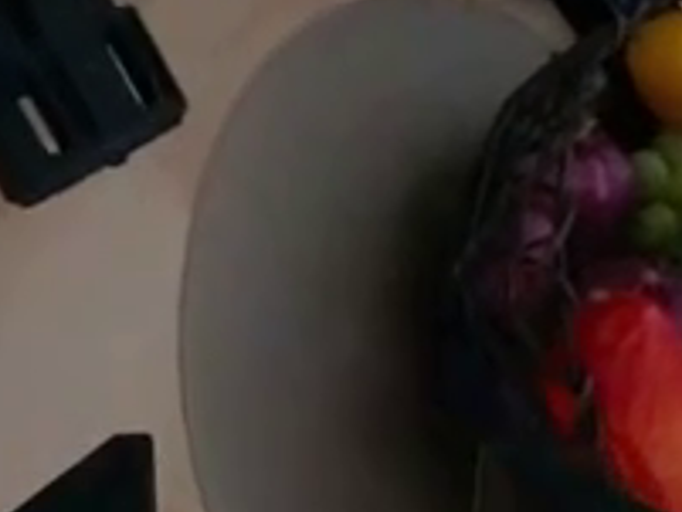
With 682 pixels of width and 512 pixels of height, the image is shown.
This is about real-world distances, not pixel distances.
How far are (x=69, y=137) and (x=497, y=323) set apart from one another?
22.1 cm

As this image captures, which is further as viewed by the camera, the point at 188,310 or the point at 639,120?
the point at 639,120

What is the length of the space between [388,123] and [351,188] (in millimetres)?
43

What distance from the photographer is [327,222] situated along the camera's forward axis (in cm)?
47.2

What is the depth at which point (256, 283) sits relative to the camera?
0.44m

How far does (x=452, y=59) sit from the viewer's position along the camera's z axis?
553mm

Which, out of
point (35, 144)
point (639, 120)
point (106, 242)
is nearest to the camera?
point (35, 144)

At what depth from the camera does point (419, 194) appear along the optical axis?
1.696 ft

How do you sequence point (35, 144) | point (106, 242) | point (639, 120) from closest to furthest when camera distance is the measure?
1. point (35, 144)
2. point (106, 242)
3. point (639, 120)

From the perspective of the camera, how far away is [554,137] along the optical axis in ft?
1.37

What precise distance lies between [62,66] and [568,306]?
22.1 centimetres

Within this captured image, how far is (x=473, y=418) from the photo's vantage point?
0.46 metres

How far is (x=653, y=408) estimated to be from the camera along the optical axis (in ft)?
1.27

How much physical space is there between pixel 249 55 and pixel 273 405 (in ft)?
0.48

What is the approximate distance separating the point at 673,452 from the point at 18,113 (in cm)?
25.3

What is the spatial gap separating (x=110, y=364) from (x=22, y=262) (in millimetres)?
48

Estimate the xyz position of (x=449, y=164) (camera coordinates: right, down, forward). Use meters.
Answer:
(0.050, -0.043, 0.535)

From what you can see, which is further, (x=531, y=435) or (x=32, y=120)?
(x=531, y=435)

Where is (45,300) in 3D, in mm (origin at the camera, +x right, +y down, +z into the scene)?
(-103, 15, 373)

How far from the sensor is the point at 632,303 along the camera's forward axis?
40.4 cm

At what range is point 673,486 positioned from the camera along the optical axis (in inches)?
15.21

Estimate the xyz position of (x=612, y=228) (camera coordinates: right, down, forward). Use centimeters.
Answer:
(11.2, -1.1, 47.4)

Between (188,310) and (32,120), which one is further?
(188,310)
